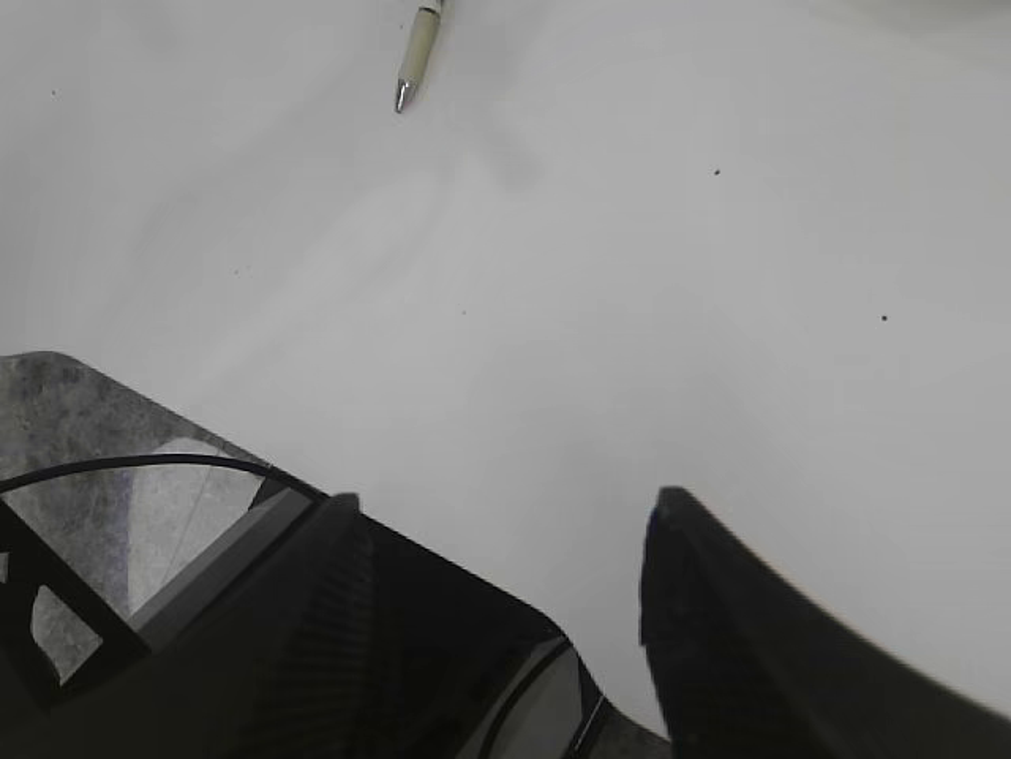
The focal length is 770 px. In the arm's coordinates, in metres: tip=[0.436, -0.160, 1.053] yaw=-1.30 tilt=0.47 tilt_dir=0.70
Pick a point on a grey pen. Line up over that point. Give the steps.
Grey pen: at (422, 24)
Where the gripper would land: (603, 402)
Offset right in the image ≈ -0.096 m
Offset up in the image ≈ 0.198 m
Image right, in the arm's axes = (cos(yaw), sin(yaw)) = (cos(-1.30), sin(-1.30)) = (0.267, -0.964)
Image up, in the arm's axes = (-sin(yaw), cos(yaw)) = (0.964, 0.267)
Move = offset right × image right + offset up × image up = -0.096 × (0.267, -0.964) + 0.198 × (0.964, 0.267) = (0.165, 0.145) m
New position = tip + move = (0.436, -0.160) + (0.165, 0.145) = (0.601, -0.015) m
Length of the move = √(0.165² + 0.145²) = 0.220 m
Lined up before the move (within 0.02 m)? 0.220 ≥ 0.02, so no
